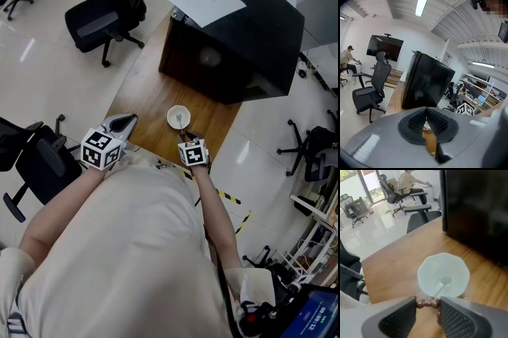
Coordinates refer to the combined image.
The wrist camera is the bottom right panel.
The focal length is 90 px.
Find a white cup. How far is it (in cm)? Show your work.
Location: (462, 265)
Edges: (417, 276), (469, 274)
Size in the image = √((469 − 417)² + (276 − 274)²) = 52 px
Actual size ≈ 10.6 cm
Depth = focal length × actual size / size in the image = 90 × 10.6 / 52 = 18.3 cm
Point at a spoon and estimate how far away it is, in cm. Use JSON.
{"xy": [445, 280], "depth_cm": 19.7}
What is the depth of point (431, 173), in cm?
219.1
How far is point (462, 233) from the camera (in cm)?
30.6
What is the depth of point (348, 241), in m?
2.322
